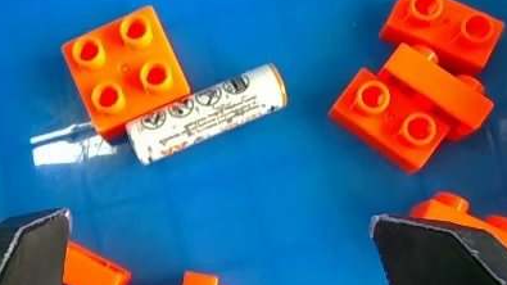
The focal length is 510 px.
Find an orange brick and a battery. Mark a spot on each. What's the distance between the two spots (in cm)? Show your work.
Orange brick: at (126, 72), depth ≈ 14.6 cm
Battery: at (198, 117), depth ≈ 14.3 cm
Difference in the image plane ≈ 2.5 cm
Depth difference = 14.6 − 14.3 = 0.3 cm
Total distance = √(difference in the image plane² + depth difference²) = √(2.5² + 0.3²) = 2.5 cm
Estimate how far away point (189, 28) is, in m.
0.162
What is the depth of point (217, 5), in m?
0.163
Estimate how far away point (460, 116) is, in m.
0.138
